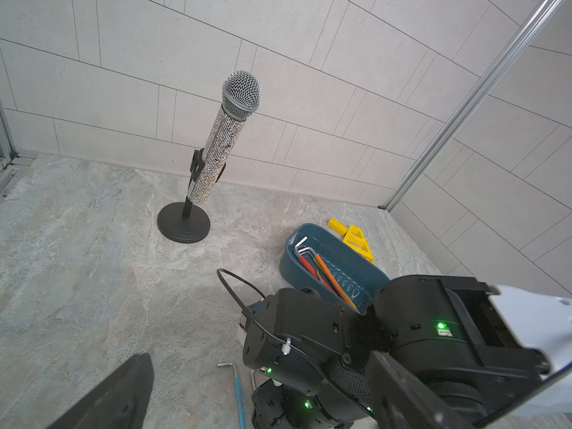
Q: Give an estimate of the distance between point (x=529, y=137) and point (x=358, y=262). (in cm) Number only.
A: 53.7
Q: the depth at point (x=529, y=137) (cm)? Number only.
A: 67.4
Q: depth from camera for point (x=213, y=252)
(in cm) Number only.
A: 46.7
